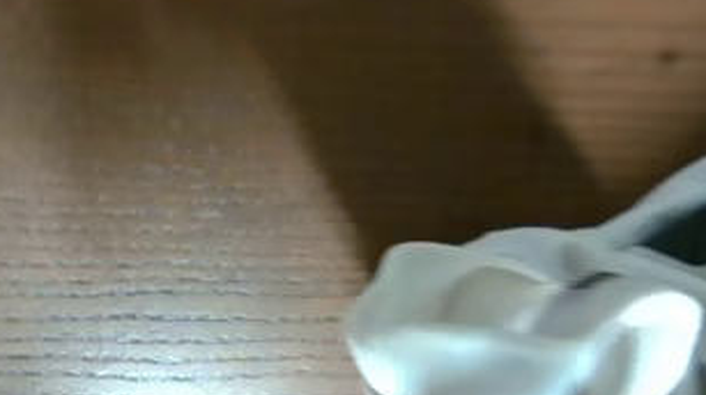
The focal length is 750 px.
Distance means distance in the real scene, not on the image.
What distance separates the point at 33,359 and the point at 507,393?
102 mm

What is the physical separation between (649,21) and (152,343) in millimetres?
139

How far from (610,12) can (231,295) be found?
0.111 metres

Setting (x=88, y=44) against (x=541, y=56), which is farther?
(x=541, y=56)

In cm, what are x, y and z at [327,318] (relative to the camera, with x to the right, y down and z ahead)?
(-0.6, 2.8, 17.4)

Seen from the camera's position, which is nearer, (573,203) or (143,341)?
(143,341)

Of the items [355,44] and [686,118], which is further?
[686,118]

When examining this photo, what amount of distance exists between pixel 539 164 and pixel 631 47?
36mm

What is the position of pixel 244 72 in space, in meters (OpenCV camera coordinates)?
(-0.024, -0.027, 0.161)

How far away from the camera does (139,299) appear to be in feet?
0.532

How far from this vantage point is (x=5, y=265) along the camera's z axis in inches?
6.04

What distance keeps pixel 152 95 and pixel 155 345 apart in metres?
0.056

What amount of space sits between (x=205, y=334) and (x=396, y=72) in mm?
73

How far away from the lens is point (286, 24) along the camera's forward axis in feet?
0.532

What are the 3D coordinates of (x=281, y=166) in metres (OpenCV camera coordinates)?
(-0.016, -0.007, 0.166)

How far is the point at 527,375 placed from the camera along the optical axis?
0.386ft

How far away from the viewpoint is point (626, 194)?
0.190 m

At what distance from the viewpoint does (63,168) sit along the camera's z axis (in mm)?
154

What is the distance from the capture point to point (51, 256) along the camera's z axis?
0.156 m

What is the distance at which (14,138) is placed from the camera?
0.150 meters

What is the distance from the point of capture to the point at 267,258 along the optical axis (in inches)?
6.64
